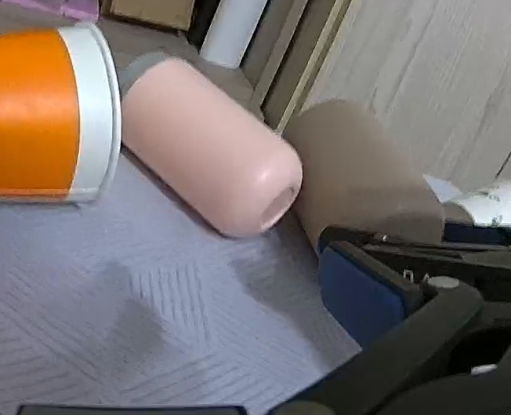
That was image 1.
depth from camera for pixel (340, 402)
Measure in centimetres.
7.0
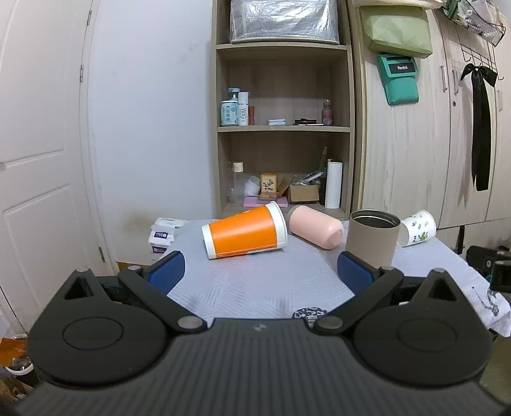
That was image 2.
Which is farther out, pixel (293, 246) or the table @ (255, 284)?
pixel (293, 246)
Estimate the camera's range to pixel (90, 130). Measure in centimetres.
110.8
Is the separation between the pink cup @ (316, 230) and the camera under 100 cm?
Yes.
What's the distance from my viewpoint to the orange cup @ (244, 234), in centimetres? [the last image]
39.2
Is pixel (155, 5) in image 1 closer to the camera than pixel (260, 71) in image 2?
Yes.
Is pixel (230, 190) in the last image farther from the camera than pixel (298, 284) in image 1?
Yes.
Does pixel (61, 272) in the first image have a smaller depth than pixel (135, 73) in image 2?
Yes.
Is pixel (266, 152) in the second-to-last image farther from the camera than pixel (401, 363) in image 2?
Yes.
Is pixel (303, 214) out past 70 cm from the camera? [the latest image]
No.
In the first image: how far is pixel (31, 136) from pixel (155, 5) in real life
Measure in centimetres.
58.4
